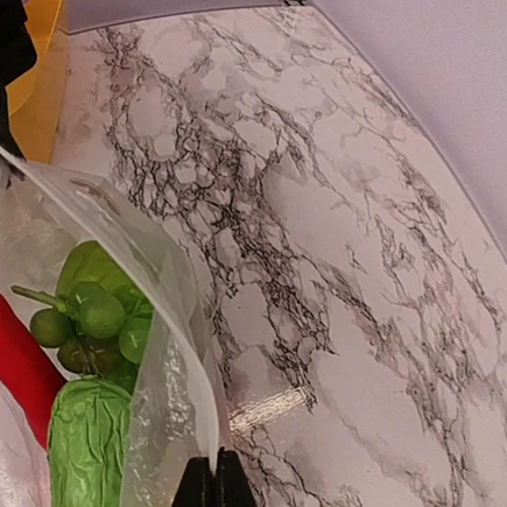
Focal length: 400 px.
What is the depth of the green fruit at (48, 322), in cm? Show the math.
Actual span ~ 1.6 cm
Edge pixels: (42, 310), (59, 345)
Apparent span = sqrt((59 - 42)**2 + (345 - 310)**2) = 39 px
Depth = focal length * actual span / apparent span = 400 * 1.6 / 39 = 16.4 cm
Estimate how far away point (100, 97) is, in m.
0.43
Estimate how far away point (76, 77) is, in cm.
44.5
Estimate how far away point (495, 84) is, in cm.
35.3
